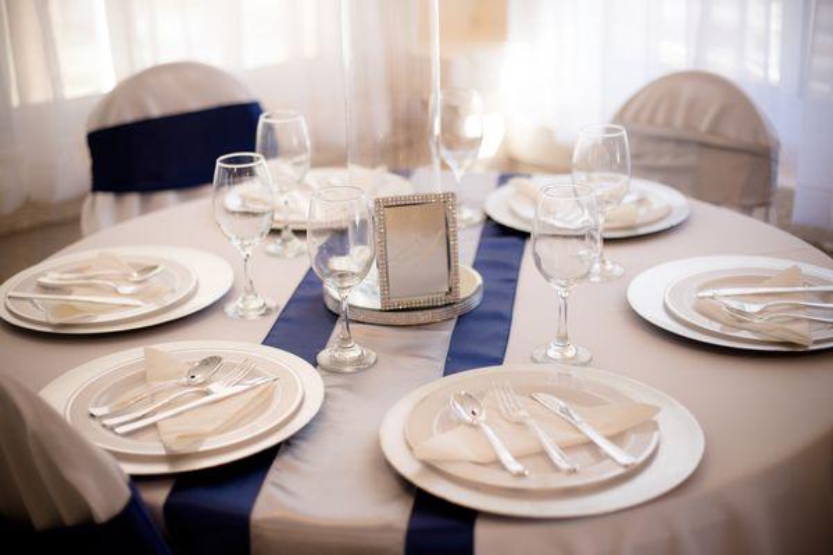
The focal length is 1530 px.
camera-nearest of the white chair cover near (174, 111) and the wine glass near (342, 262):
The wine glass
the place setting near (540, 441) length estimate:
0.3 metres
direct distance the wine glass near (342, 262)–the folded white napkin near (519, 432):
0.3 metres
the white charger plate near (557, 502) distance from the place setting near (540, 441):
0.1 metres
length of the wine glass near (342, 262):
0.2 metres
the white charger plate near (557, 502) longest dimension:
0.3 metres
